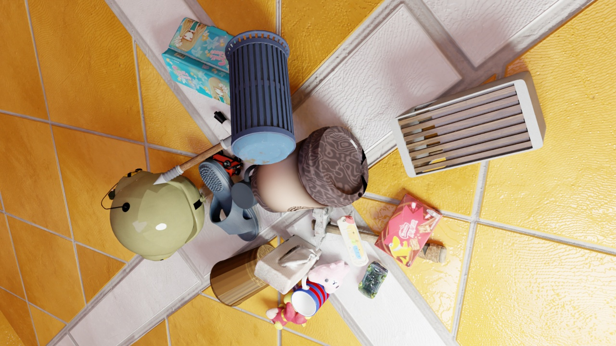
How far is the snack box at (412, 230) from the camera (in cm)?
94.1
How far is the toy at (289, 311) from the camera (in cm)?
120.2
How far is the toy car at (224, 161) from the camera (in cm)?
115.5
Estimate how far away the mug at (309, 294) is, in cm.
112.7
